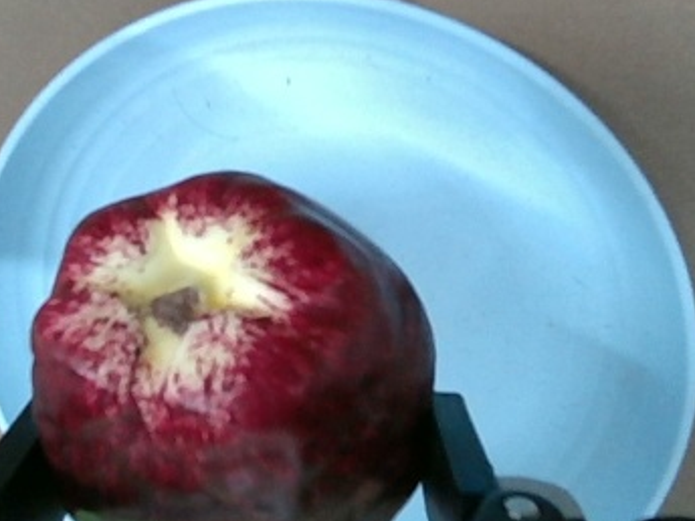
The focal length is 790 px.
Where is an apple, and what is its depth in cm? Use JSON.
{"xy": [235, 380], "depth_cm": 10.8}
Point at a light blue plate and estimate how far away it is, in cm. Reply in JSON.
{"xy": [364, 101], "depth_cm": 20.0}
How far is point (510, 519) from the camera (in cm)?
10.9
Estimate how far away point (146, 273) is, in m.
0.117
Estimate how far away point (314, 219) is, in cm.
12.1
